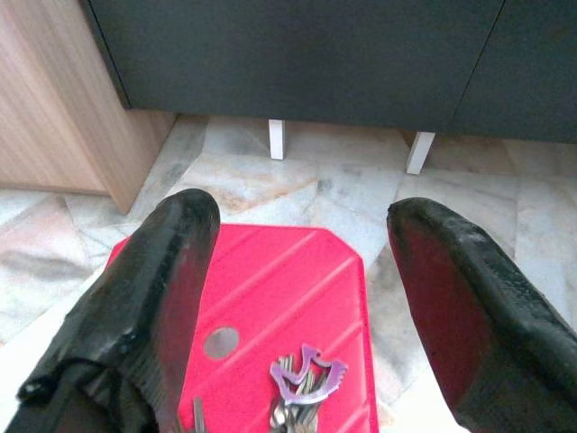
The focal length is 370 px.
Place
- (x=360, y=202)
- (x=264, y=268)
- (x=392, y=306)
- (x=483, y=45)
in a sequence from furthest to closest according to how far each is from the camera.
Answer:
(x=360, y=202) > (x=392, y=306) > (x=483, y=45) > (x=264, y=268)

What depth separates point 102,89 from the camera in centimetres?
80.9

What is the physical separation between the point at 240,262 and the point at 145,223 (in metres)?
0.301

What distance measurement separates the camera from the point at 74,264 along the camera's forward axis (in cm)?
87.4

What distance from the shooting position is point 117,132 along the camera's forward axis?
0.881m

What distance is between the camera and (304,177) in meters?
1.053

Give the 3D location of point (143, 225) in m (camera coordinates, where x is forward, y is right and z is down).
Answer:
(0.076, -0.030, 0.002)

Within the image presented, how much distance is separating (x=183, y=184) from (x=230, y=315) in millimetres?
767

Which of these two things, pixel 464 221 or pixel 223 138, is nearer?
pixel 464 221

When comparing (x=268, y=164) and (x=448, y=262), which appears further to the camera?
(x=268, y=164)

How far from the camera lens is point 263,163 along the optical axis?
1089 mm

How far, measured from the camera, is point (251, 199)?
1001 mm

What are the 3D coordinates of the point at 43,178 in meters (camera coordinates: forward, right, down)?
(0.885, -0.594, -0.090)

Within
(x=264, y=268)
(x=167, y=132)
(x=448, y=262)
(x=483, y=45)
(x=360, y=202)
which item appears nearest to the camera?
(x=448, y=262)

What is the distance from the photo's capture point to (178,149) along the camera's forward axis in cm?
113.2

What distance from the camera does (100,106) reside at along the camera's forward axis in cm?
80.8

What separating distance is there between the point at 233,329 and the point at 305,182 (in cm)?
74.7

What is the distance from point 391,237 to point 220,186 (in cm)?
95.9

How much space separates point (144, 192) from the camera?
3.345ft

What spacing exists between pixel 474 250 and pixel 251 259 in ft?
1.042

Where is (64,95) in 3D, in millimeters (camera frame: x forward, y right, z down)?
(702, -432, -233)

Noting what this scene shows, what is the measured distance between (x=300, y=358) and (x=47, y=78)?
678mm

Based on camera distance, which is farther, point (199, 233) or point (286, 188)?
point (286, 188)
